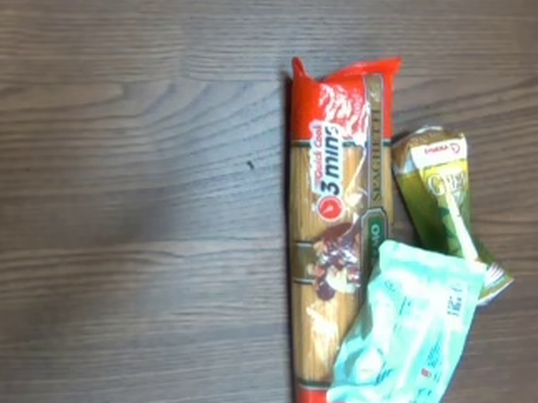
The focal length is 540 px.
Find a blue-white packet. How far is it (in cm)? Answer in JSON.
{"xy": [403, 343], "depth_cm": 38.3}
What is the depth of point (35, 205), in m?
0.41
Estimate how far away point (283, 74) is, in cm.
44.6
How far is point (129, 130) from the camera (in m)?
0.42
